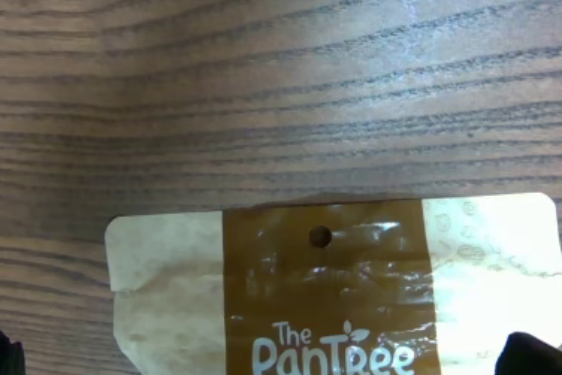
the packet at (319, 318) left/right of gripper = right
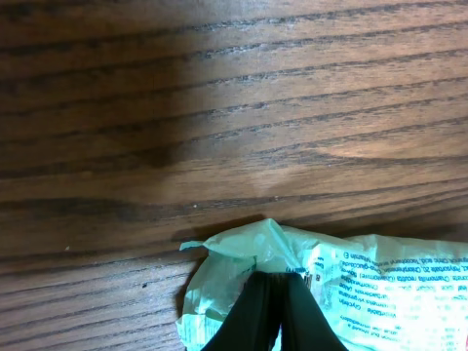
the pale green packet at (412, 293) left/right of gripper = right
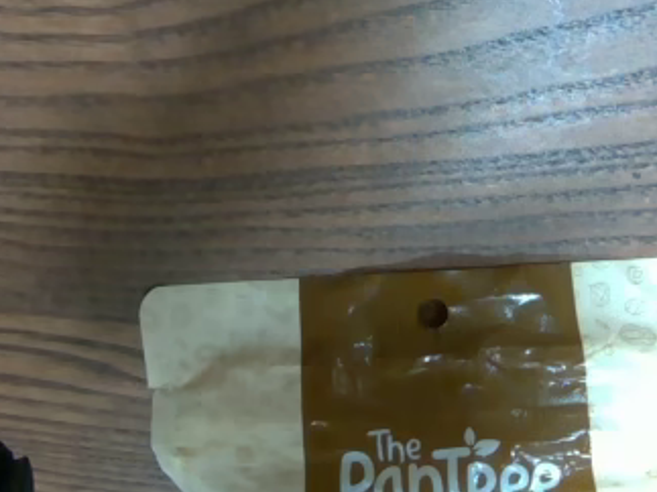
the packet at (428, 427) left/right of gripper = right
